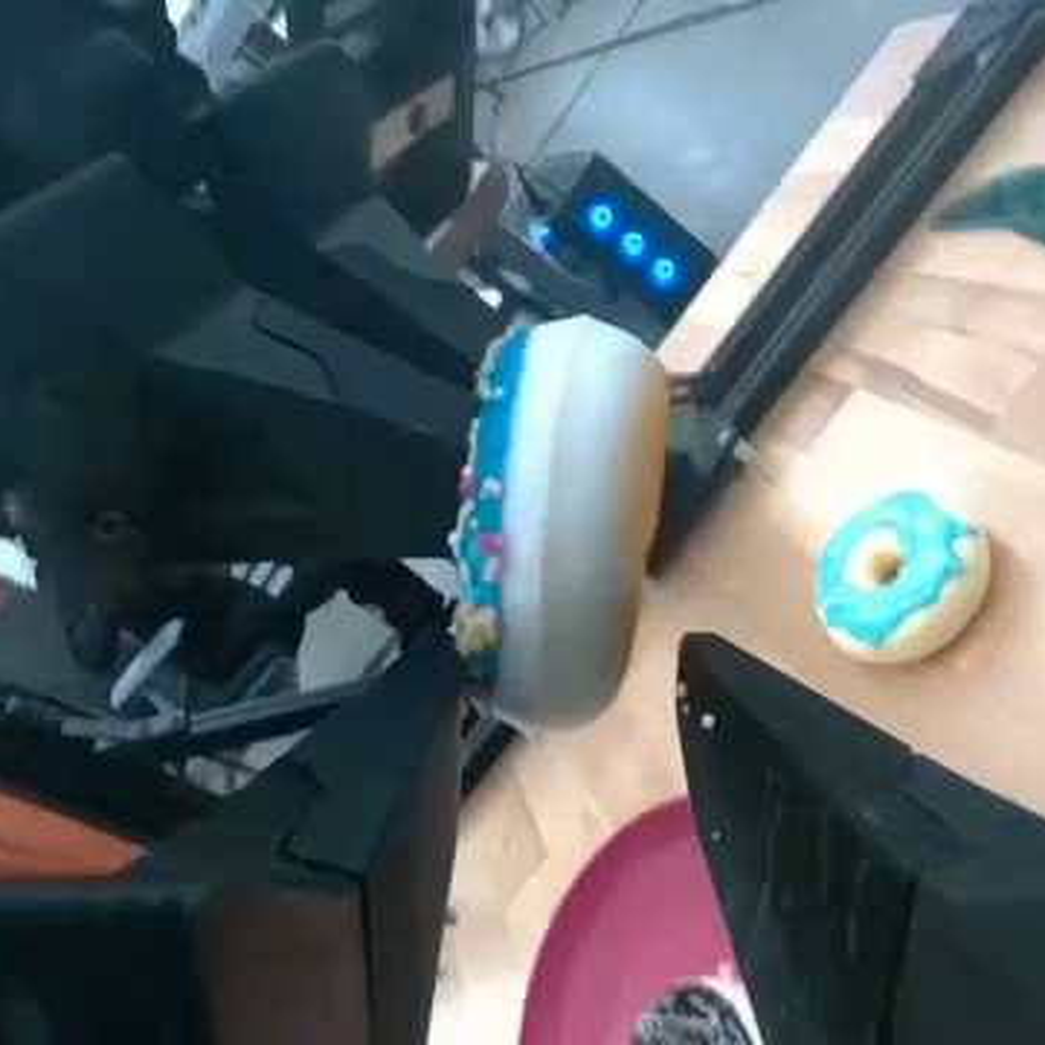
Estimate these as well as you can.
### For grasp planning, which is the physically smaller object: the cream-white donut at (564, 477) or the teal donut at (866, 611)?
the cream-white donut

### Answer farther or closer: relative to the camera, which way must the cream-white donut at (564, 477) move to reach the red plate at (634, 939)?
farther

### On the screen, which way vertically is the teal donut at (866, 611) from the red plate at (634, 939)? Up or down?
up

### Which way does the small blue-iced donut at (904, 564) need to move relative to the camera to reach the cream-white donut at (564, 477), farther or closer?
closer

